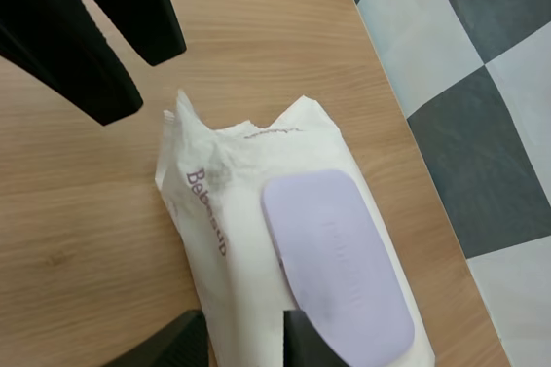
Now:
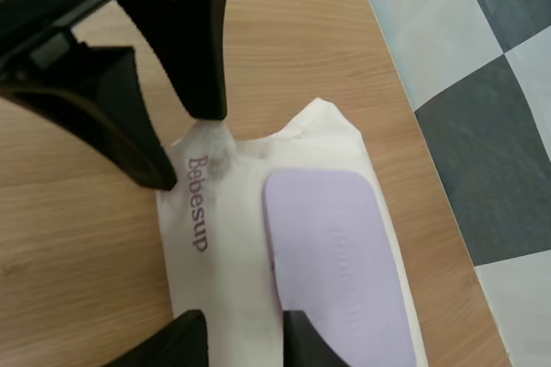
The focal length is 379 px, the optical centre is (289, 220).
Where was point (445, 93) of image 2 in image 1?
[434, 102]
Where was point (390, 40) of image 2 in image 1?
[383, 54]
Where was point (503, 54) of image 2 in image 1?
[484, 65]
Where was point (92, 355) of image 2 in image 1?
[129, 335]
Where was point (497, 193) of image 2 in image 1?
[484, 190]
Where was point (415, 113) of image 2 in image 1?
[407, 120]
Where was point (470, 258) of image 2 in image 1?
[462, 251]
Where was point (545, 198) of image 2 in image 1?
[527, 193]
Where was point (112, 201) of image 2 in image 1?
[141, 201]
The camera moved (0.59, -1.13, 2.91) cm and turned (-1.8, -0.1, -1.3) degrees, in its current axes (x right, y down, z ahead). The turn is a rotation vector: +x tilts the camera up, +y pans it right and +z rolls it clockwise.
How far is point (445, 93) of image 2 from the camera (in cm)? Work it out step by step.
Same point in image 1: (434, 102)
Lens distortion: small
Corrected for the turn = (434, 102) rotated by (1.8, 0.1, 1.3) degrees = (439, 92)
Disparity in x = 439 - 445 = -6 px, too small to triangulate
Depth by eye ≈ 33.1 cm
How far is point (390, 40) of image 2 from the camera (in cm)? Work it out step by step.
Same point in image 1: (383, 54)
Lens distortion: small
Corrected for the turn = (383, 54) rotated by (1.8, 0.1, 1.3) degrees = (389, 42)
Disparity in y = 42 - 40 = 2 px, too small to triangulate
Depth by eye ≈ 36.4 cm
